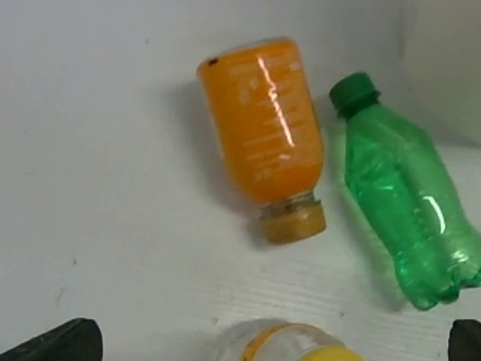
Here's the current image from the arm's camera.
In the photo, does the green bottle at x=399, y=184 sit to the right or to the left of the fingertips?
Right.
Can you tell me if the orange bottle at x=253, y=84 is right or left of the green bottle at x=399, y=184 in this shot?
Left.
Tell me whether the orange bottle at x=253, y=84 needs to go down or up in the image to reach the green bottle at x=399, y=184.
Down.
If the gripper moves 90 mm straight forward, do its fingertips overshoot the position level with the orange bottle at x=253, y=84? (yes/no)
No.
